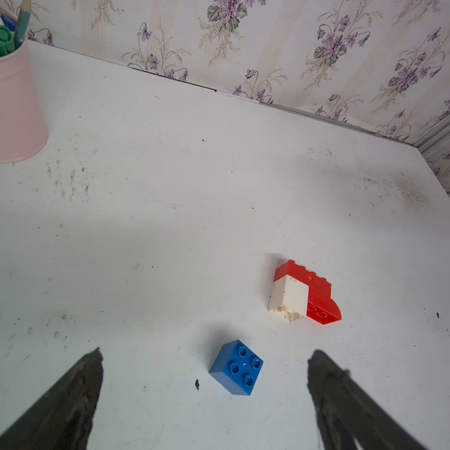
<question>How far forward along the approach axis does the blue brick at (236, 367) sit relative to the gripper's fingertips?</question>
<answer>In the gripper's forward direction, the gap from the tips to the blue brick at (236, 367) measures 8.9 centimetres.</answer>
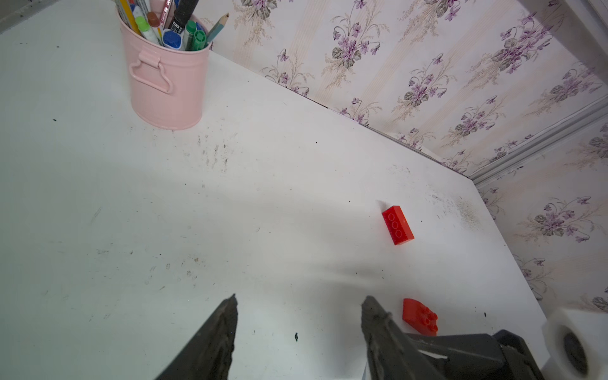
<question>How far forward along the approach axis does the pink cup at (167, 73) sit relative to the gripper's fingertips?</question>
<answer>In the gripper's forward direction, the gap from the tips to the pink cup at (167, 73) measures 21.2 centimetres.</answer>
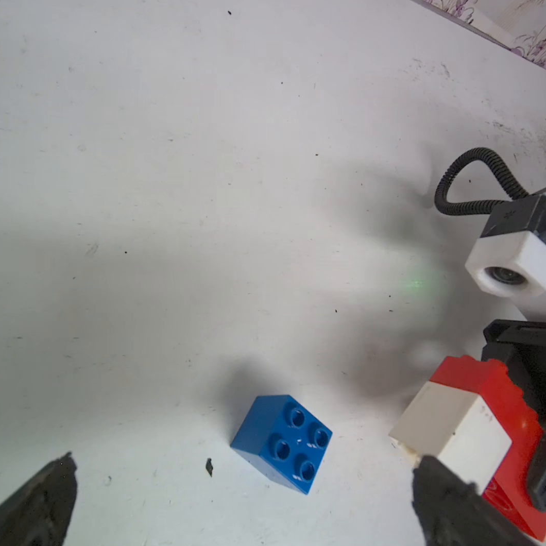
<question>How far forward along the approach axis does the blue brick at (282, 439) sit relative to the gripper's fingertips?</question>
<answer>In the gripper's forward direction, the gap from the tips to the blue brick at (282, 439) measures 5.5 centimetres.</answer>
